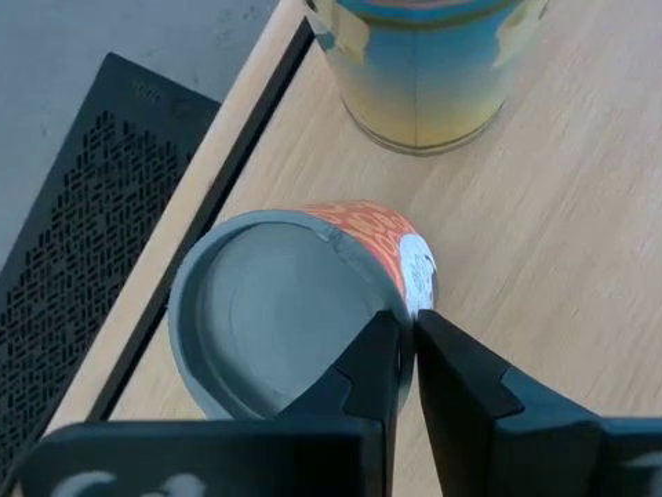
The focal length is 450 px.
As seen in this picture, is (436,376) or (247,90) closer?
(436,376)

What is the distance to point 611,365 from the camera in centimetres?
14.7

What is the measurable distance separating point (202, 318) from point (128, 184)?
20.16 inches

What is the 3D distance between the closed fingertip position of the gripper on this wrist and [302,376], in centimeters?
3.3

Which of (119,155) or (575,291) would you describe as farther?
(119,155)

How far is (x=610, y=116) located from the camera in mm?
152

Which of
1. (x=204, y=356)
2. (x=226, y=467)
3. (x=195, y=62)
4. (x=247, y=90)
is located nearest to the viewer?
(x=226, y=467)

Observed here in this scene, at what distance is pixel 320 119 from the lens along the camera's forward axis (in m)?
0.175

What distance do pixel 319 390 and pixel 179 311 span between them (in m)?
0.066

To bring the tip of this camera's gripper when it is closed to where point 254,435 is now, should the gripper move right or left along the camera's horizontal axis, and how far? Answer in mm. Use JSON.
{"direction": "left", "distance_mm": 24}

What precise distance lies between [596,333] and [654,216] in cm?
4.6

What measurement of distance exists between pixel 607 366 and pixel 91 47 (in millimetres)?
1369

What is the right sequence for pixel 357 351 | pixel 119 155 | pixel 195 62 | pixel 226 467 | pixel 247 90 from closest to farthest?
pixel 226 467 → pixel 357 351 → pixel 247 90 → pixel 119 155 → pixel 195 62

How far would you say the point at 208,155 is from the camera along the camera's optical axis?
19.0 centimetres

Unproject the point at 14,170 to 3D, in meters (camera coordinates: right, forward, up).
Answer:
(-0.812, 1.206, 0.200)

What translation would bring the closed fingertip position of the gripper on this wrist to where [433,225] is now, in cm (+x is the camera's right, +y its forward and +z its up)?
(2.0, 5.5, 2.9)

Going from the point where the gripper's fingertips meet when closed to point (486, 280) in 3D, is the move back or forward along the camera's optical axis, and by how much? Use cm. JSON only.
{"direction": "forward", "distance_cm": 4.9}

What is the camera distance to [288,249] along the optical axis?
119mm

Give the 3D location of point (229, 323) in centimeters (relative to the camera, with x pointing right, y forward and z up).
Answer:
(-2.8, 12.6, -2.1)

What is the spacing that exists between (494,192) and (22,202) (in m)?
1.340

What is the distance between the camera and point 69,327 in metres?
0.586

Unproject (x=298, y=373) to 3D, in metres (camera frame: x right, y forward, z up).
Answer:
(-0.009, 0.123, -0.034)

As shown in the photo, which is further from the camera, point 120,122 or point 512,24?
point 120,122

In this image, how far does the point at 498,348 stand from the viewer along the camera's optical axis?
0.155 metres

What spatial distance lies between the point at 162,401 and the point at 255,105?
124mm

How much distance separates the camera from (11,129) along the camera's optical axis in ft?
3.988

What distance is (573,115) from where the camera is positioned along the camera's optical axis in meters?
0.155
